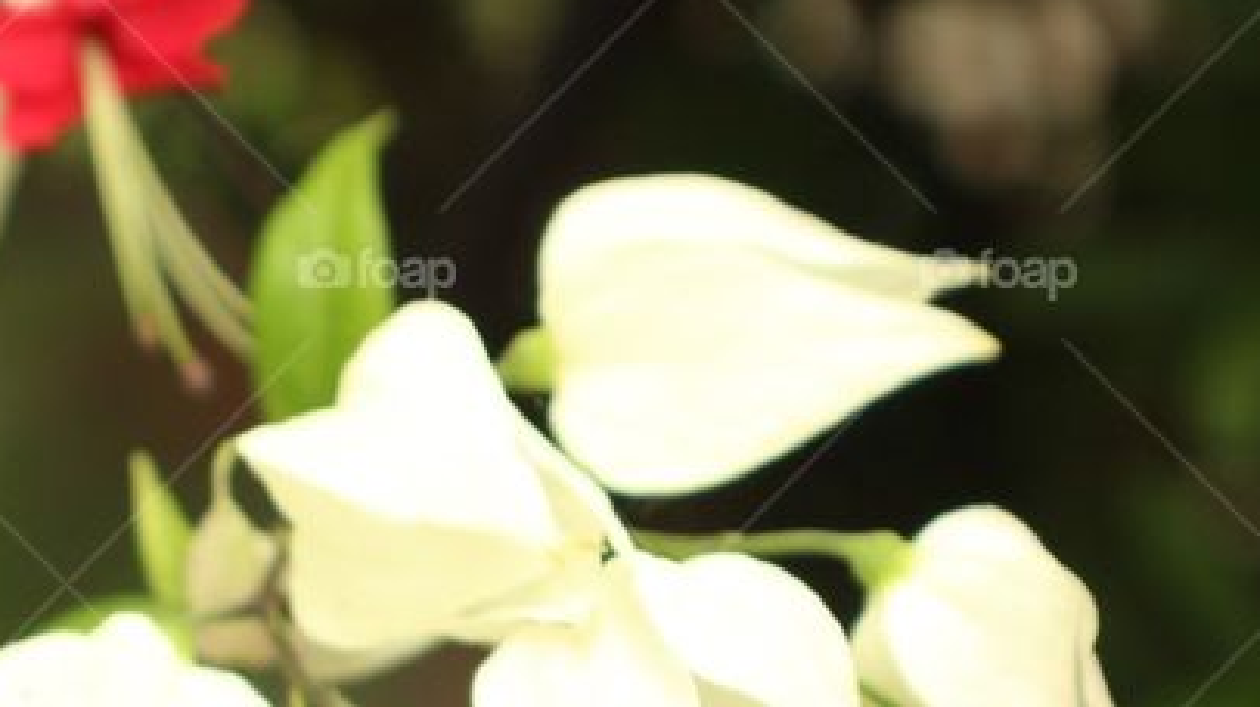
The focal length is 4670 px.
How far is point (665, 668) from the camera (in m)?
0.256
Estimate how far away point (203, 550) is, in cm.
28.3
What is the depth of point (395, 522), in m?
0.256
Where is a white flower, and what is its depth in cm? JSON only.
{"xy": [724, 330], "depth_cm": 27.0}
